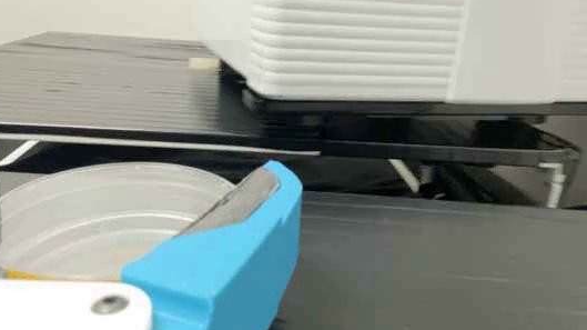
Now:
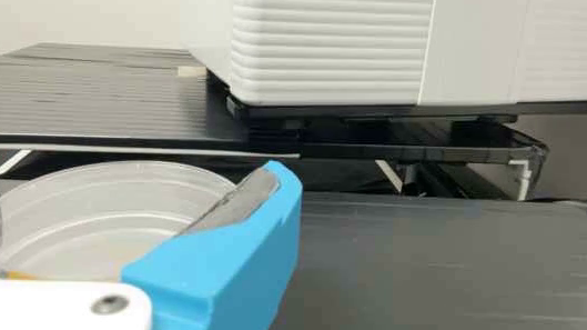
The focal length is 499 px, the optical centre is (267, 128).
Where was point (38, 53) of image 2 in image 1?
[47, 42]
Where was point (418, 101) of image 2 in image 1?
[447, 99]
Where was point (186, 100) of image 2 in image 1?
[199, 92]
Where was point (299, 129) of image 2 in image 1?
[318, 125]
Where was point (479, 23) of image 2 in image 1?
[517, 17]
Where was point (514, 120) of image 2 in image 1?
[542, 121]
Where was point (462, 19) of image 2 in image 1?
[498, 12]
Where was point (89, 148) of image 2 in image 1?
[98, 140]
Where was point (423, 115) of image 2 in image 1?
[449, 113]
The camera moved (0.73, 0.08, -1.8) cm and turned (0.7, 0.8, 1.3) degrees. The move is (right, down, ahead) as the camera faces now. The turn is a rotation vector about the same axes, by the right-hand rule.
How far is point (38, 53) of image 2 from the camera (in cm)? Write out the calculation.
In image 1: (47, 42)
Lens distortion: small
Without the rotation = (47, 42) rotated by (-0.7, -0.8, -1.3) degrees = (37, 53)
Disparity in x = 37 - 38 = -1 px, too small to triangulate
Estimated depth ≈ 82.2 cm
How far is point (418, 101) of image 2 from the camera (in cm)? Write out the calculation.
In image 1: (447, 99)
Lens distortion: small
Without the rotation = (447, 99) rotated by (-0.7, -0.8, -1.3) degrees = (438, 101)
Disparity in x = 438 - 418 = 20 px
Pixels from centre = 438 - 267 = 171 px
Depth = (focal length × move right - pixels from centre × move ahead) / disparity = (499 × 0.73 - 171 × (-1.8)) / 20 = (364.27 - (-307.8)) / 20 = 672.07 / 20 = 33.6 cm
